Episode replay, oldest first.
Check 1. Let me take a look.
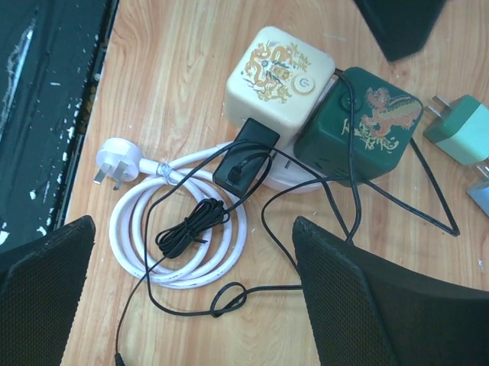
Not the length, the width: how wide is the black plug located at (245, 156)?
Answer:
1.0 inches
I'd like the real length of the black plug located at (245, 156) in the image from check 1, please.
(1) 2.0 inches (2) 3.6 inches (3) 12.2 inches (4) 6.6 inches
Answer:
(1) 2.0 inches
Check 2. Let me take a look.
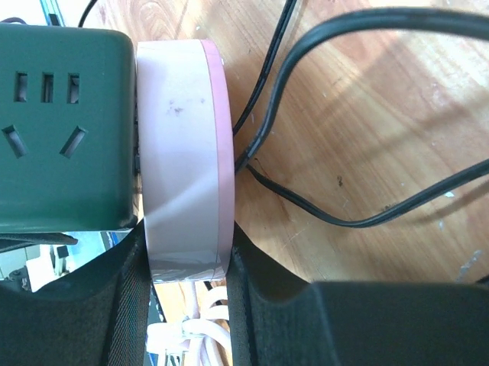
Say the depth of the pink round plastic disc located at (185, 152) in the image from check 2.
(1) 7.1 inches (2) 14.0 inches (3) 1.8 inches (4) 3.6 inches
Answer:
(4) 3.6 inches
